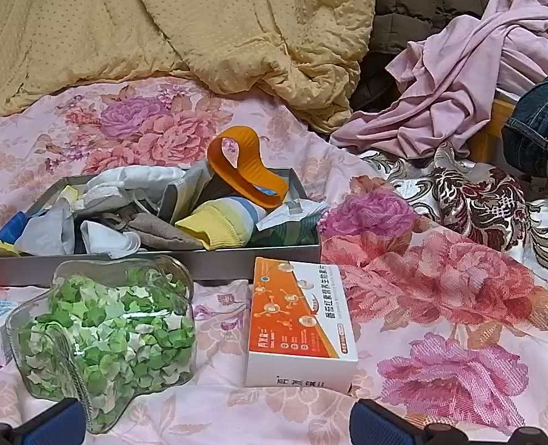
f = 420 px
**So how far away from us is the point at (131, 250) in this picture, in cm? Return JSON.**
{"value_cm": 37.3}

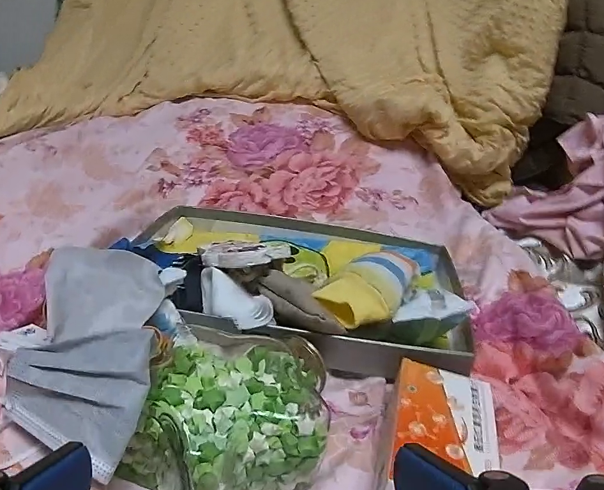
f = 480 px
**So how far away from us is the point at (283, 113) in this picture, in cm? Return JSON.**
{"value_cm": 84.2}

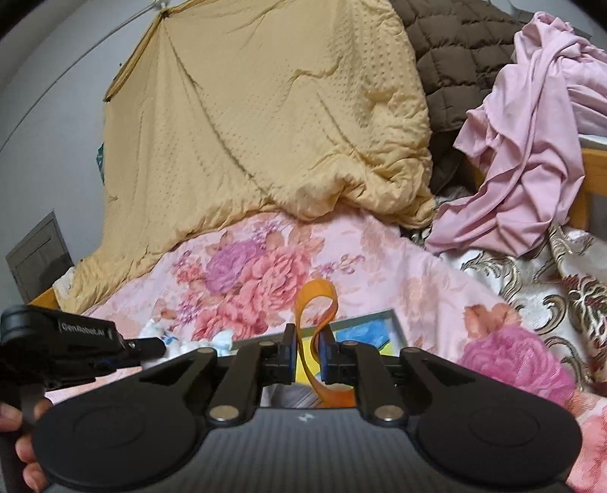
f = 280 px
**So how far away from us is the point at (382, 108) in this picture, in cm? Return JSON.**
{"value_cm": 54.2}

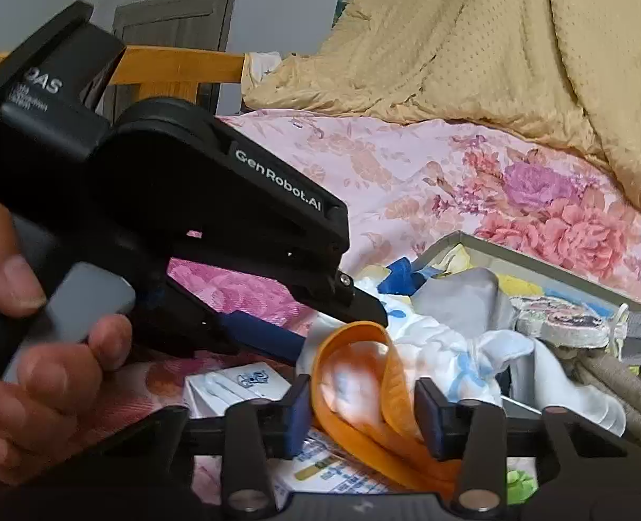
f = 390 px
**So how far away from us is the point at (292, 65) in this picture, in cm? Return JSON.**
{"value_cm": 73.0}

